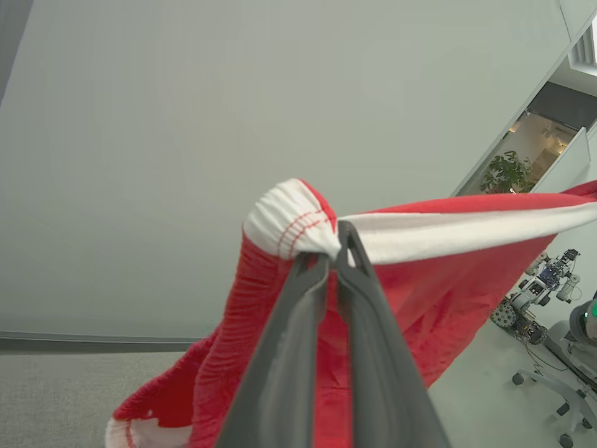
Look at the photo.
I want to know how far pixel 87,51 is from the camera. 36.6 centimeters
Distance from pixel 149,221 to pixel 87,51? 26.0 centimeters
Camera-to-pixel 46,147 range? 40.9 centimeters
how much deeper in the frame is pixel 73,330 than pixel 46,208 14.1 centimeters
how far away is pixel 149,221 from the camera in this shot 53.0 centimeters
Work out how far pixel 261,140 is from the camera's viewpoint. 52.4 centimeters
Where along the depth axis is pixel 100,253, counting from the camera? 53.0 centimeters
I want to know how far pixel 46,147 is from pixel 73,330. 36.6 centimeters
